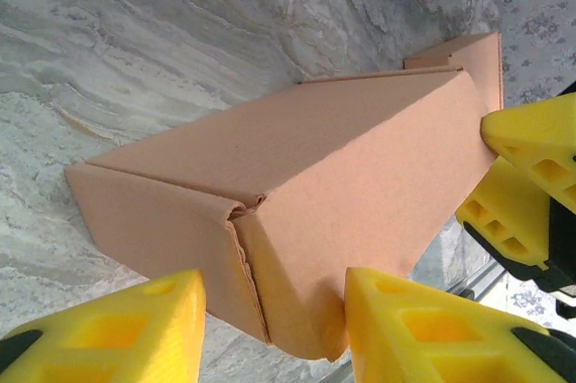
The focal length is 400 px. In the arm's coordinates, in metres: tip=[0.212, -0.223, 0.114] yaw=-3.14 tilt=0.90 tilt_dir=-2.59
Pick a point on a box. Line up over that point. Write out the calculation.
Box: pixel (323, 171)
Where the gripper would land: (272, 290)
Offset right in the image ≈ 0.020 m
Offset up in the image ≈ 0.026 m
Image right, in the arm's axes = (cos(yaw), sin(yaw)) = (cos(-3.14), sin(-3.14)) = (-1.000, -0.002)
Image up, in the arm's axes = (-sin(yaw), cos(yaw)) = (0.002, -1.000)
Move = offset right × image right + offset up × image up = 0.020 × (-1.000, -0.002) + 0.026 × (0.002, -1.000) = (-0.020, -0.026) m
New position = tip + move = (0.212, -0.223) + (-0.020, -0.026) = (0.192, -0.249) m
Distance to move = √((-0.020)² + (-0.026)²) = 0.033 m
Lined up before the move (within 0.02 m)? 0.033 ≥ 0.02, so no
